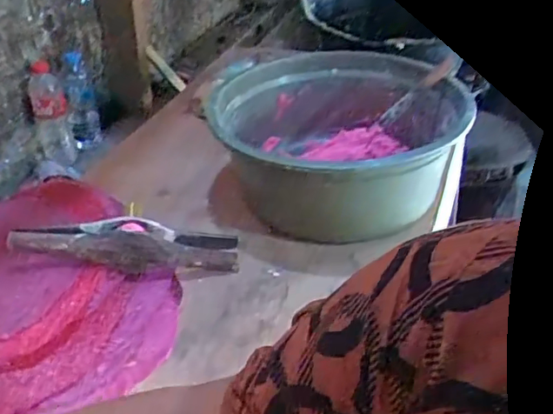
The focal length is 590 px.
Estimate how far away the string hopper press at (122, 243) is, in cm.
86.0
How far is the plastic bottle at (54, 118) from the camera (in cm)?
124.1
